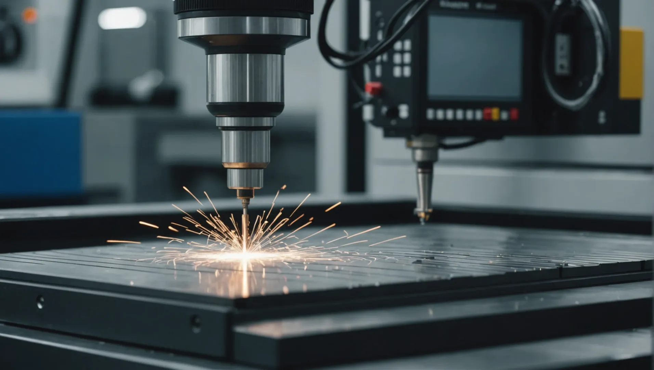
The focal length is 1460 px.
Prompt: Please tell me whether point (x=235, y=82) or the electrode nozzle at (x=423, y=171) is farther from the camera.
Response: electrode nozzle at (x=423, y=171)

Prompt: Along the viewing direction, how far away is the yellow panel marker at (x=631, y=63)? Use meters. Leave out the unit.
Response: 2.86

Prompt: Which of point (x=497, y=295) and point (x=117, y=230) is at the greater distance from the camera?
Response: point (x=117, y=230)

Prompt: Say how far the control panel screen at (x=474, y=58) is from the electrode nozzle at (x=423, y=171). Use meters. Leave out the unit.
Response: 0.24

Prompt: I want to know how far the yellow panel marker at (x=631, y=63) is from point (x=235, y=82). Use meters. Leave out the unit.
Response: 0.99

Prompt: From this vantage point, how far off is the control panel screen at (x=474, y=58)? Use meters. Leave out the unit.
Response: 2.80

